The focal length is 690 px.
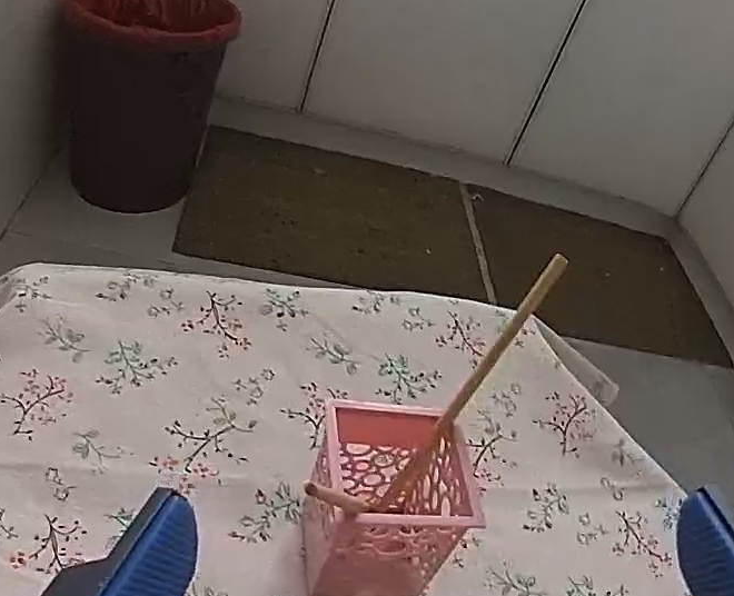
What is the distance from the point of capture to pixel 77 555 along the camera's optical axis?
0.353m

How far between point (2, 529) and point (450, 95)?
1041 mm

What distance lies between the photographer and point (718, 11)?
1.049m

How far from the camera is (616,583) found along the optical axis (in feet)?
1.420

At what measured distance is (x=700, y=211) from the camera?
128.5 cm

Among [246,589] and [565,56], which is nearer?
[246,589]

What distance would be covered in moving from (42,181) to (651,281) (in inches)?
44.53

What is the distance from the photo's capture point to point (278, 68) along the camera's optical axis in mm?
1148

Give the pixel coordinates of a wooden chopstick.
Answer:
(518, 317)

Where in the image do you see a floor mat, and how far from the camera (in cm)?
(398,236), 114.8 cm

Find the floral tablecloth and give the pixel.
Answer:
[87,391]

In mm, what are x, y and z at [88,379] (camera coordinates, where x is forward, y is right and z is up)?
(447, -194, -55)

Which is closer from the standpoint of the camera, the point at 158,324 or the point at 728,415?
the point at 158,324

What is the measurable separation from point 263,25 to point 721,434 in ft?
3.354

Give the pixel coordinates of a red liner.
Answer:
(149, 29)

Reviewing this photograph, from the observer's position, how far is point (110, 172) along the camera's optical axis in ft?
3.143

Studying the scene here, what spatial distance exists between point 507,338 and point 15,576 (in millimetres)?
314

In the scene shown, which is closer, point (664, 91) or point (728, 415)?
point (728, 415)

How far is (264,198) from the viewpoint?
44.07 inches

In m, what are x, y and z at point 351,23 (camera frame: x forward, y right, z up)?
(1.093, -0.033, 0.461)

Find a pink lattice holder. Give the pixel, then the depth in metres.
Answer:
(393, 526), 0.327 metres

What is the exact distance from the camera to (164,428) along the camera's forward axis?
436 millimetres
